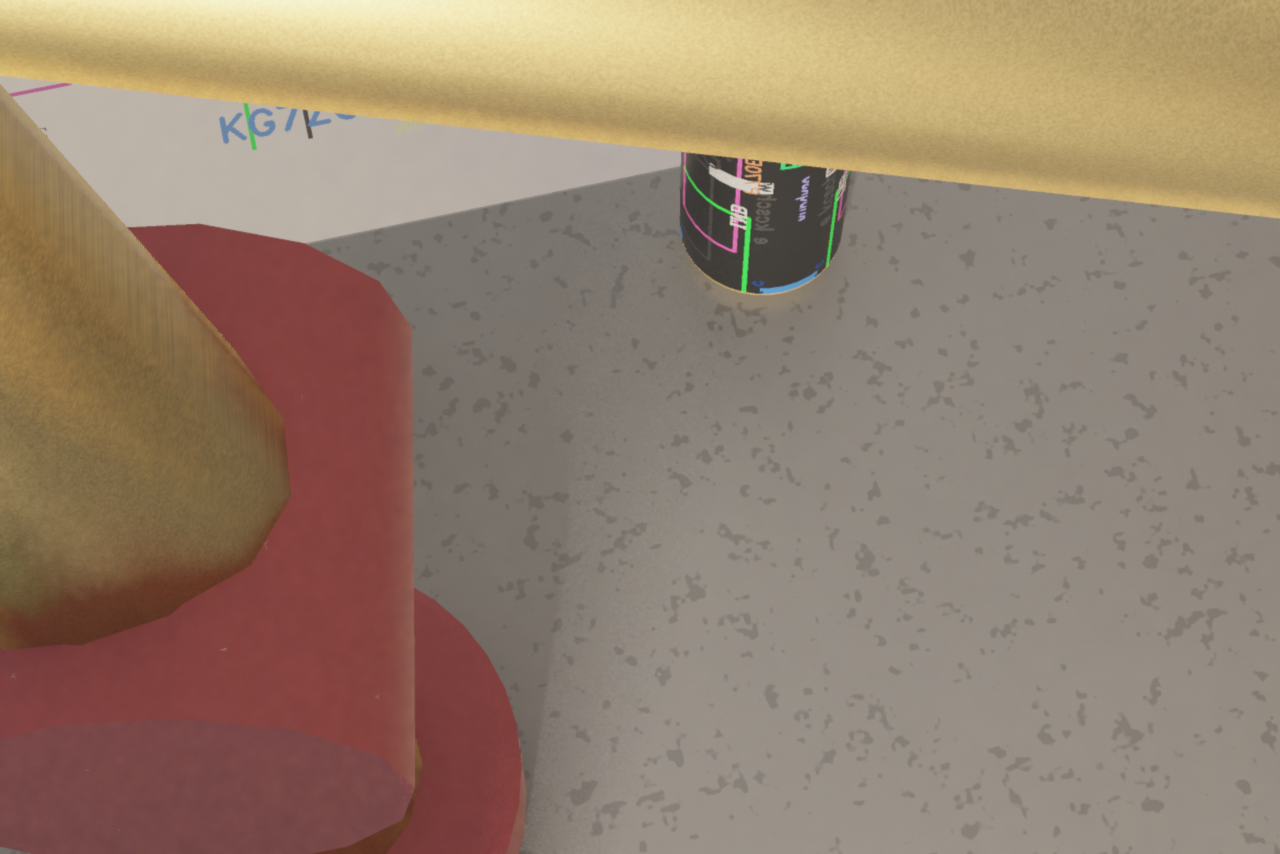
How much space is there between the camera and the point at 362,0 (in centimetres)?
26.7

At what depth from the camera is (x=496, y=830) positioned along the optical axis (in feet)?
2.046

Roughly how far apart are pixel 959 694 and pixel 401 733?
0.252 meters

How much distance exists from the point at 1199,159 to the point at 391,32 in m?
0.110

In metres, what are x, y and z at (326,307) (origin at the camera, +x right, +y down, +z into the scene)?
(-0.067, -0.025, 0.486)

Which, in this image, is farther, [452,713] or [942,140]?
[452,713]

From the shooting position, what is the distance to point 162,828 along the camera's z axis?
0.491m

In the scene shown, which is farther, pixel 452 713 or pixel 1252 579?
pixel 1252 579

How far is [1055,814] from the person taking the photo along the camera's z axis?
661 millimetres

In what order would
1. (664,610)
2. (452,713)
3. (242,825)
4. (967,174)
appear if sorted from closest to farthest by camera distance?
(967,174)
(242,825)
(452,713)
(664,610)

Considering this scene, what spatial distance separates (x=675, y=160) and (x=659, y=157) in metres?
0.012

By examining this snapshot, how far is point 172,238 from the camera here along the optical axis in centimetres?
47.7

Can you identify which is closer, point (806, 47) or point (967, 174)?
point (806, 47)

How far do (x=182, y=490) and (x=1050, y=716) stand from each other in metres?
0.334

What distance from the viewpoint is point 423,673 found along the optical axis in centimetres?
64.4

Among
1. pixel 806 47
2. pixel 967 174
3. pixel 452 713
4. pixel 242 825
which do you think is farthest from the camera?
pixel 452 713

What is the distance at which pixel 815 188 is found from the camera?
0.684 metres

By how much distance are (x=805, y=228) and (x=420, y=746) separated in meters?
0.199

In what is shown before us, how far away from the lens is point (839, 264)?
74.4 centimetres

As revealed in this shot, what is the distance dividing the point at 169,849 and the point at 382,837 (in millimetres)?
111

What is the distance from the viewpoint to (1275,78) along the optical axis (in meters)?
0.295

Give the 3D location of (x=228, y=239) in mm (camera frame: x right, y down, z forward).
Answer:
(-86, -39, 480)

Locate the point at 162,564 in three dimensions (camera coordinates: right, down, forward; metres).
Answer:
(-0.089, 0.026, 0.428)
